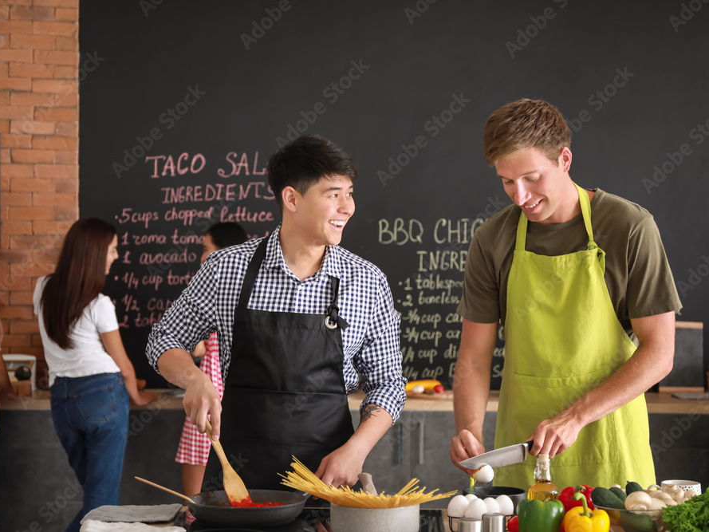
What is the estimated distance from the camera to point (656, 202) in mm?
4022

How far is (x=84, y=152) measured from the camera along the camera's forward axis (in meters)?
4.03

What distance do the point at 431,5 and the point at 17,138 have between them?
8.08 feet

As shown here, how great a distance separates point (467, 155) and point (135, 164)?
1877 mm

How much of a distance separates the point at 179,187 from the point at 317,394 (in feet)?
8.10

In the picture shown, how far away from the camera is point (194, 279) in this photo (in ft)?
6.50

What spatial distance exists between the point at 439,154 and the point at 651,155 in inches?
48.0

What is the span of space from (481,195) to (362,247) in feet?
2.43

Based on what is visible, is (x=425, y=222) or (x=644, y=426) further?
(x=425, y=222)

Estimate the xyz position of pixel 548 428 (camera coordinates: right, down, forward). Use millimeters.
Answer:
(441, 371, 1612)

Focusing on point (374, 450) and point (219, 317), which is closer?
point (219, 317)

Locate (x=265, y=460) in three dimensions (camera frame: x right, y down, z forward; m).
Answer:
(-0.22, 0.49, 1.81)

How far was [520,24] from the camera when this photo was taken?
13.3 feet

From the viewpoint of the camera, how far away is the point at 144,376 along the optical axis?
4.03 metres

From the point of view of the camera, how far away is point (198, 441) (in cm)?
324

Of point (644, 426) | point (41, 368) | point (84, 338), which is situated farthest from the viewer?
point (41, 368)

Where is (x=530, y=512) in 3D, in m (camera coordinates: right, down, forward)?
(0.31, 0.43, 1.23)

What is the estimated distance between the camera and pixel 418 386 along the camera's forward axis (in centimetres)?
370

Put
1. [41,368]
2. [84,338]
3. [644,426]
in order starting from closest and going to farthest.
1. [644,426]
2. [84,338]
3. [41,368]

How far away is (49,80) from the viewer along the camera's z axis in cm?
403

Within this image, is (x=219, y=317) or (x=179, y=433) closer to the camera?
(x=219, y=317)

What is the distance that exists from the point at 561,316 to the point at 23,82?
136 inches

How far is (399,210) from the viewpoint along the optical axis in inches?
159
